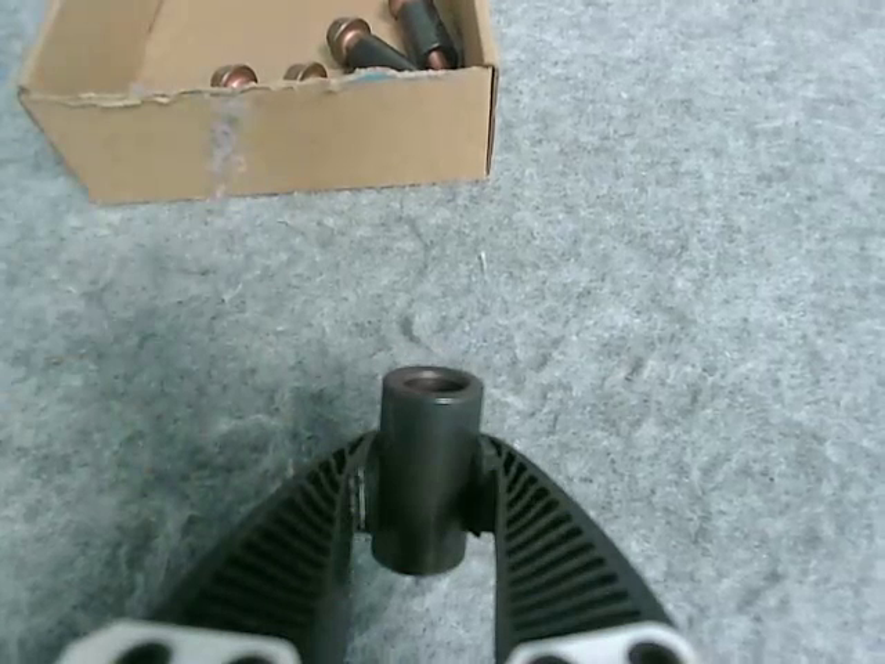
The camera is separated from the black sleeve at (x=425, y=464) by 11.0 cm.
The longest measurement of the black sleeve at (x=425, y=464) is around 3.9 cm.
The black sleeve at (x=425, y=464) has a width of 2.1 cm.
